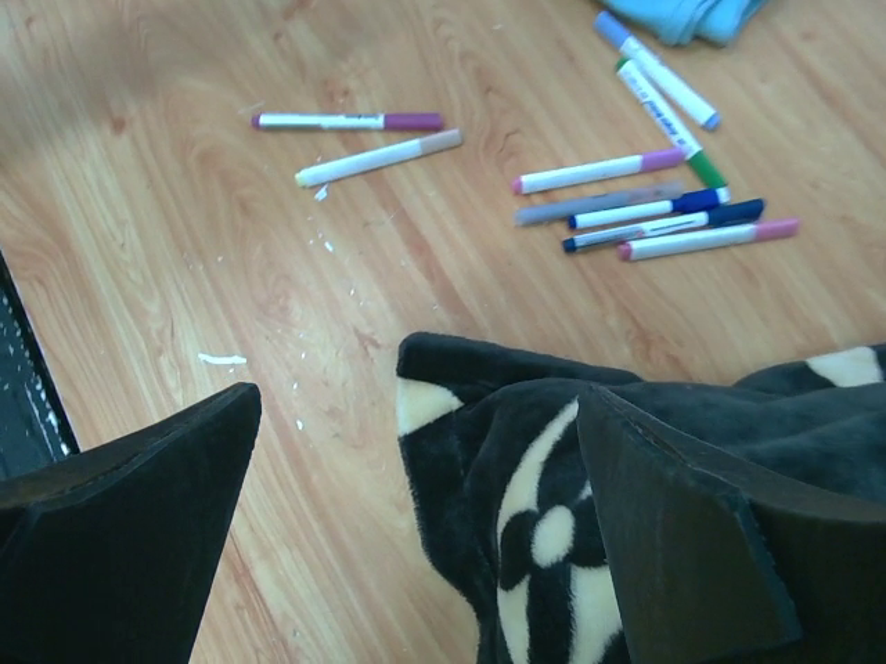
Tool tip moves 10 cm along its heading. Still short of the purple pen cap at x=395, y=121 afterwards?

yes

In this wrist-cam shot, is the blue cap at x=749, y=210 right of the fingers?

yes

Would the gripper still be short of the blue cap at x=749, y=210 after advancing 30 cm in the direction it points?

no

